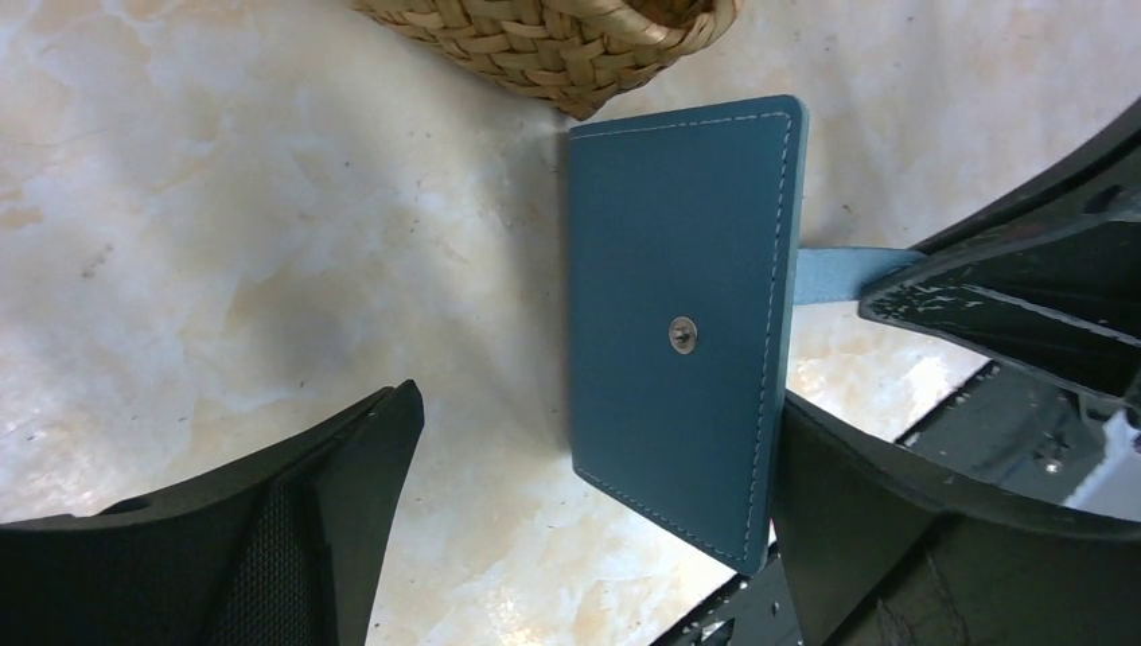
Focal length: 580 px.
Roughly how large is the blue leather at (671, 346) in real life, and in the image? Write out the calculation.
Actual size: about 10.3 cm
Edge pixels: (658, 524), (689, 110)
Apparent size = sqrt((689 - 658)^2 + (524 - 110)^2) = 415 px
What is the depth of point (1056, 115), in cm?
28.6
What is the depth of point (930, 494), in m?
0.078
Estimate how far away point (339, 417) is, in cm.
11.6
